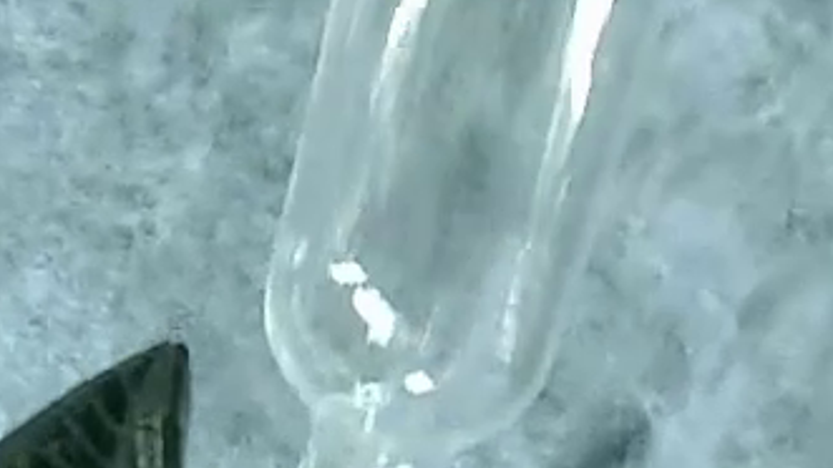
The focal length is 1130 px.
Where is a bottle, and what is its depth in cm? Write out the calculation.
Location: (486, 28)
Opposite edges: (314, 81), (615, 152)
Size in pixels = sqrt((615 - 314)^2 + (152 - 81)^2) = 309 px
True size: about 4.8 cm
Depth = focal length * true size / size in pixels = 1130 * 4.8 / 309 = 17.6 cm
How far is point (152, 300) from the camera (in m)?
0.175
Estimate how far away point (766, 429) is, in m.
0.187
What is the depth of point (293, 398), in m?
0.181
